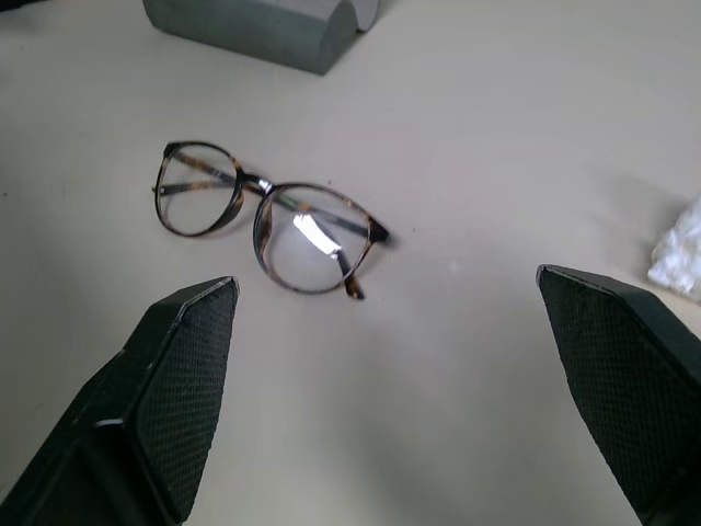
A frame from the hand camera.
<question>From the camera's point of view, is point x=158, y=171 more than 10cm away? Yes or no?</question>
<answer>Yes.</answer>
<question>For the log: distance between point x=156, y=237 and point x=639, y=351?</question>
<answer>Approximately 21.7cm.</answer>
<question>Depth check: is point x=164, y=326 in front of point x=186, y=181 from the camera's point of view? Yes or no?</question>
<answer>Yes.</answer>
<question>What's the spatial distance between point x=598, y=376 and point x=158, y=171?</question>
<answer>Approximately 24.6cm.</answer>
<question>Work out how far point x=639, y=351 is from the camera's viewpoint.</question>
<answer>Approximately 6.7cm.</answer>
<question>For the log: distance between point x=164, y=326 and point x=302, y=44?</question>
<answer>Approximately 27.3cm.</answer>
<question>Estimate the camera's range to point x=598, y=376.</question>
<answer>Approximately 7.7cm.</answer>
